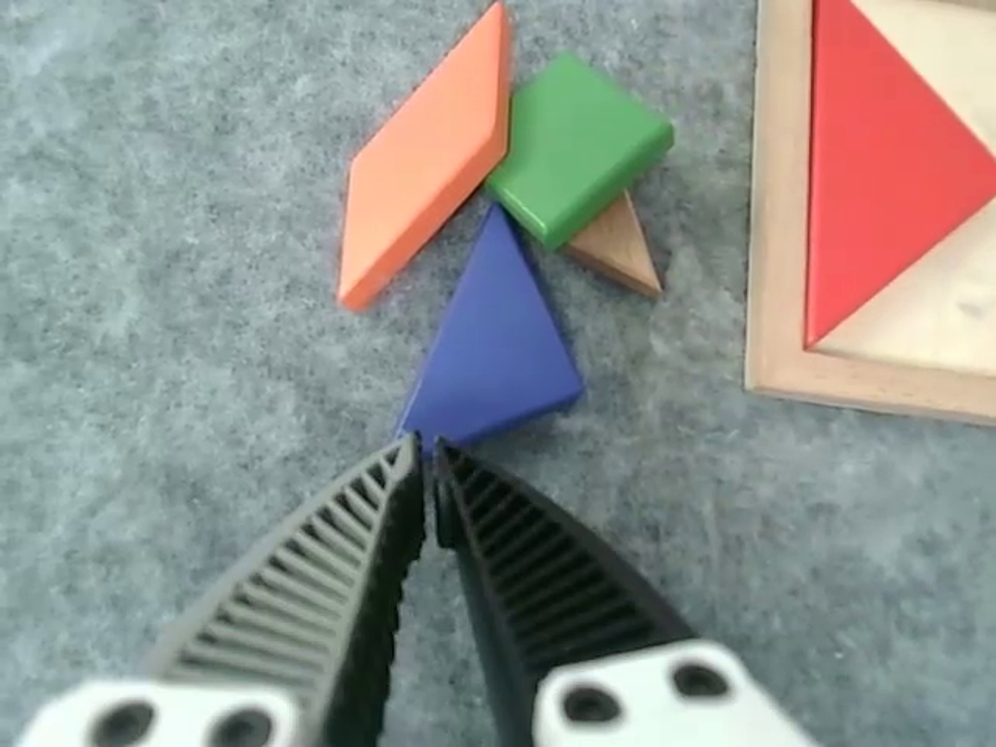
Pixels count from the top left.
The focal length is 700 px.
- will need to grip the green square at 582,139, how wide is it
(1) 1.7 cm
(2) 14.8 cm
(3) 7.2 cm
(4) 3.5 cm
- 4
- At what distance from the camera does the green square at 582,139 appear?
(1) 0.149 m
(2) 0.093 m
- 1
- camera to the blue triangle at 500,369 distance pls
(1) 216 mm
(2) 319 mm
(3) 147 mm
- 3
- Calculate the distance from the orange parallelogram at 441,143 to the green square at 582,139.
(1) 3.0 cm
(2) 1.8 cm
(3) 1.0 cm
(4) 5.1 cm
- 1
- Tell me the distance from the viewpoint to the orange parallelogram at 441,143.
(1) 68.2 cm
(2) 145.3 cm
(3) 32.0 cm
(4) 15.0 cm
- 4
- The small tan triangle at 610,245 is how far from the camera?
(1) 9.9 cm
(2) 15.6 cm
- 2
